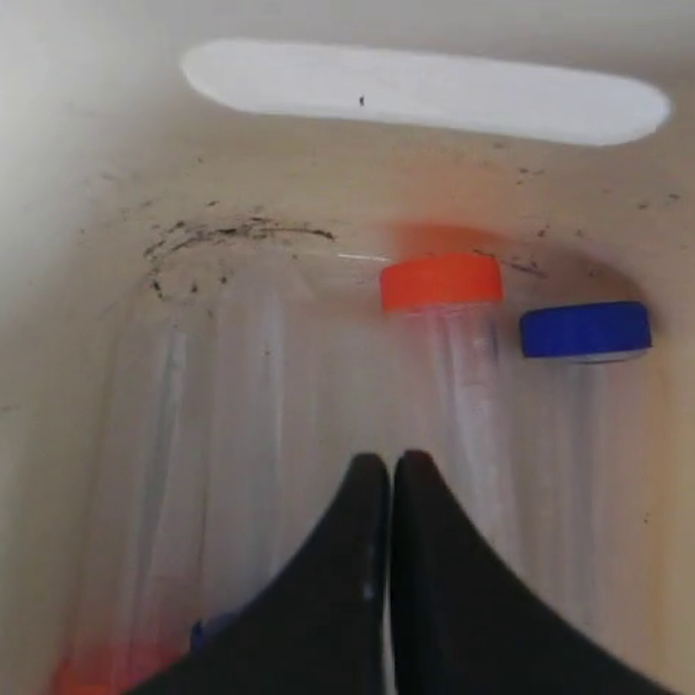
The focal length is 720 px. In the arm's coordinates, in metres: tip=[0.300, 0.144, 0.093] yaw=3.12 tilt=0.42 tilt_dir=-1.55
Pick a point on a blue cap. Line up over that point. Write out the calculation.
Blue cap: at (611, 327)
Going straight down, the gripper lands at: (395, 441)
Offset right in the image ≈ 0.058 m
Offset up in the image ≈ 0.035 m
Image right, in the arm's axes = (cos(yaw), sin(yaw)) = (cos(3.12), sin(3.12)) = (-1.000, 0.022)
Image up, in the arm's axes = (-sin(yaw), cos(yaw)) = (-0.022, -1.000)
Move = offset right × image right + offset up × image up = 0.058 × (-1.000, 0.022) + 0.035 × (-0.022, -1.000) = (-0.059, -0.034) m
New position = tip + move = (0.300, 0.144) + (-0.059, -0.034) = (0.241, 0.110) m
Length of the move = √((-0.059)² + (-0.034)²) = 0.068 m
Lined up before the move (within 0.02 m)? 0.068 ≥ 0.02, so no
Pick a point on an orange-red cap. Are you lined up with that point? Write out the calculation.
Orange-red cap: at (452, 279)
Going straight down, the gripper lands at: (395, 441)
Offset right in the image ≈ 0.015 m
Offset up in the image ≈ 0.046 m
Image right, in the arm's axes = (cos(yaw), sin(yaw)) = (cos(3.12), sin(3.12)) = (-1.000, 0.022)
Image up, in the arm's axes = (-sin(yaw), cos(yaw)) = (-0.022, -1.000)
Move = offset right × image right + offset up × image up = 0.015 × (-1.000, 0.022) + 0.046 × (-0.022, -1.000) = (-0.016, -0.046) m
New position = tip + move = (0.300, 0.144) + (-0.016, -0.046) = (0.284, 0.098) m
Length of the move = √((-0.016)² + (-0.046)²) = 0.049 m
Lined up (within 0.02 m)? 0.049 ≥ 0.02, so no
